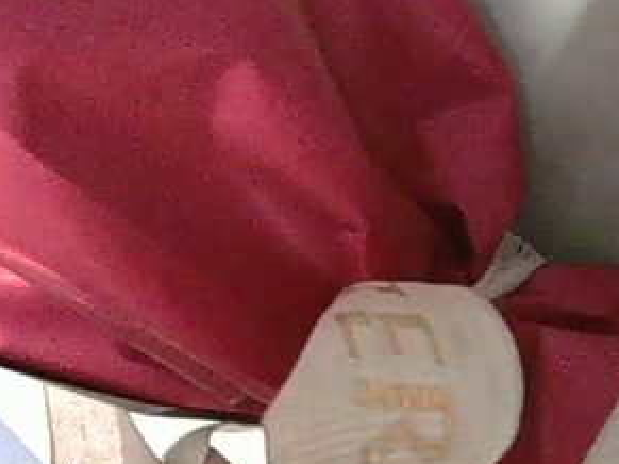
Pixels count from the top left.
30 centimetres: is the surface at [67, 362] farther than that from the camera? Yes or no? No.
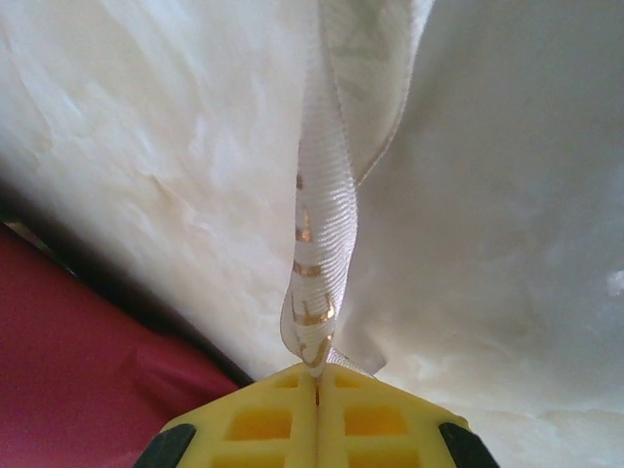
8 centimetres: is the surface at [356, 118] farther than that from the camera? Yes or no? No.
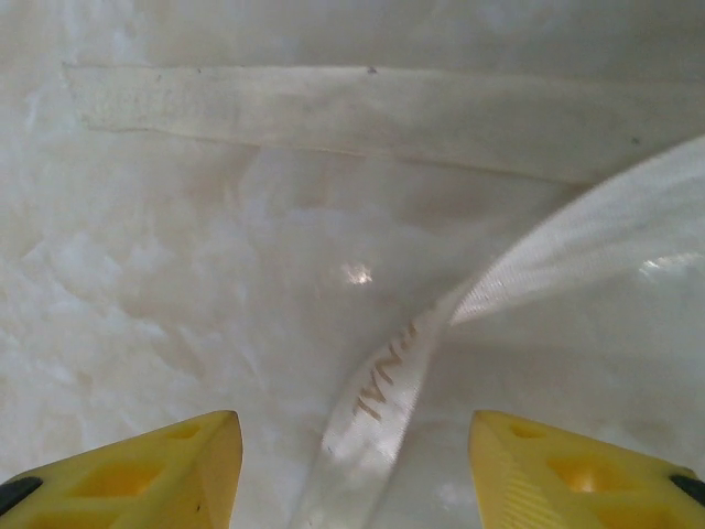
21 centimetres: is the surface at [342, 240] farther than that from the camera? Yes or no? No.
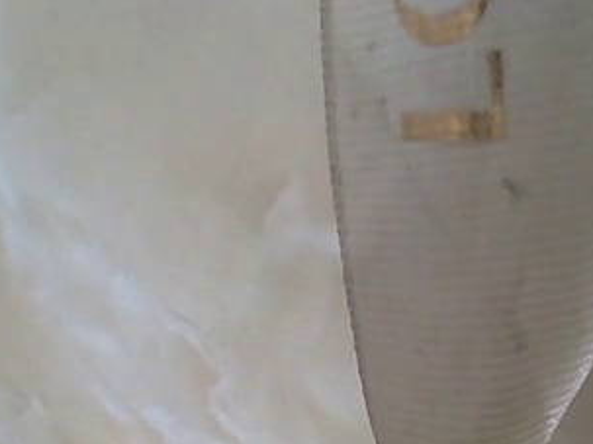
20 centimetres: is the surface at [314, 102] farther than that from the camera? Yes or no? No.
